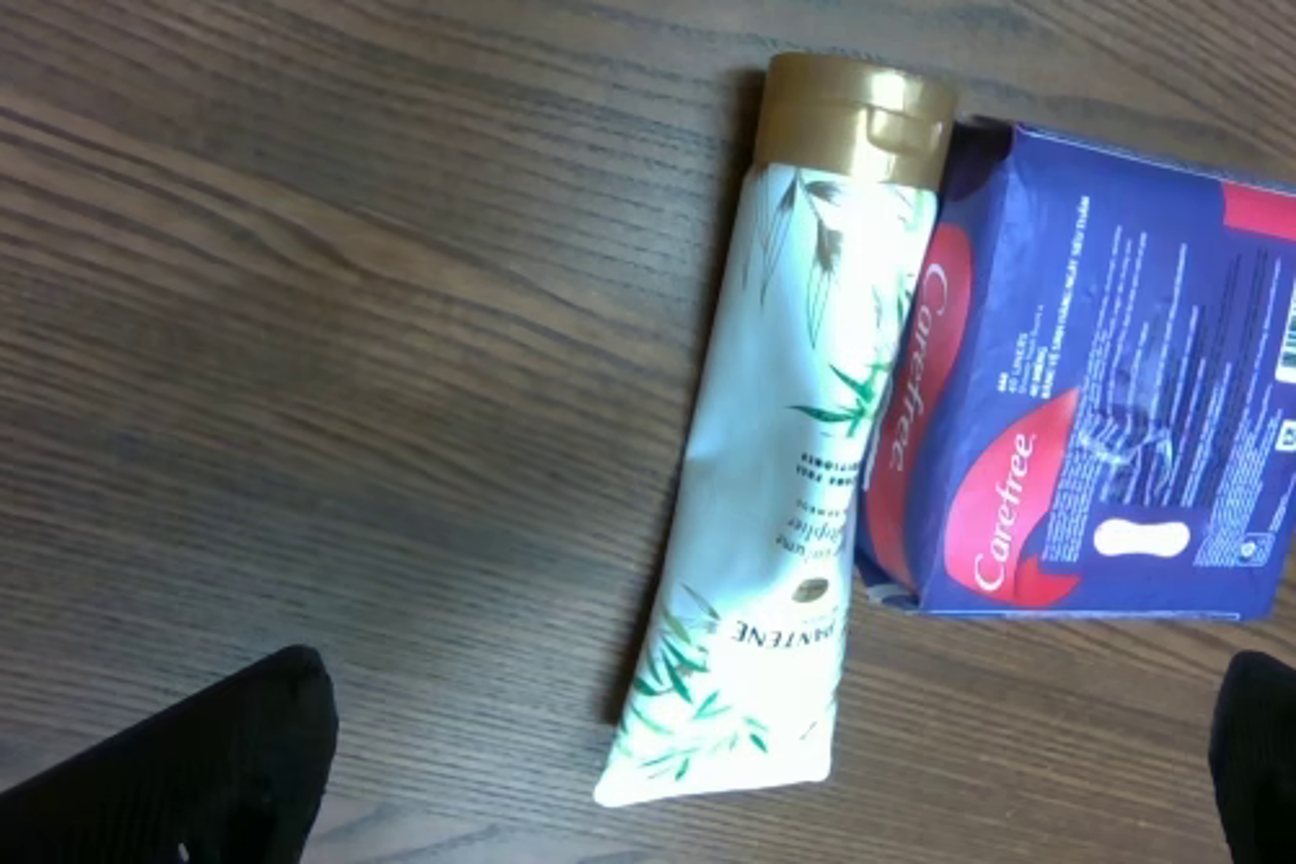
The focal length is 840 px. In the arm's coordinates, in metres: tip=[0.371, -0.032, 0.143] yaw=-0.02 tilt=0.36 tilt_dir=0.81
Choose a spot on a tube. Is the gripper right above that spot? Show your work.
Tube: at (733, 699)
Spot straight below the gripper: (626, 421)
Gap right in the image ≈ 0.024 m
Gap up in the image ≈ -0.072 m
Image right, in the arm's axes = (cos(yaw), sin(yaw)) = (cos(-0.02), sin(-0.02)) = (1.000, -0.020)
Image up, in the arm's axes = (-sin(yaw), cos(yaw)) = (0.020, 1.000)
Move = gap right × image right + gap up × image up = 0.024 × (1.000, -0.020) + (-0.072) × (0.020, 1.000) = (0.023, -0.072) m
Target = tip + move = (0.371, -0.032) + (0.023, -0.072) = (0.394, -0.104) m
Length of the move = √(0.023² + (-0.072)²) = 0.076 m
Lined up (within 0.02 m)? 0.076 ≥ 0.02, so no
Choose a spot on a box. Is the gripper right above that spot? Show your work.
Box: at (1087, 474)
Spot straight below the gripper: (626, 421)
Gap right in the image ≈ 0.108 m
Gap up in the image ≈ -0.006 m
Image right, in the arm's axes = (cos(yaw), sin(yaw)) = (cos(-0.02), sin(-0.02)) = (1.000, -0.020)
Image up, in the arm's axes = (-sin(yaw), cos(yaw)) = (0.020, 1.000)
Move = gap right × image right + gap up × image up = 0.108 × (1.000, -0.020) + (-0.006) × (0.020, 1.000) = (0.108, -0.008) m
Target = tip + move = (0.371, -0.032) + (0.108, -0.008) = (0.479, -0.040) m
Length of the move = √(0.108² + (-0.008)²) = 0.108 m
Lined up (within 0.02 m)? 0.108 ≥ 0.02, so no
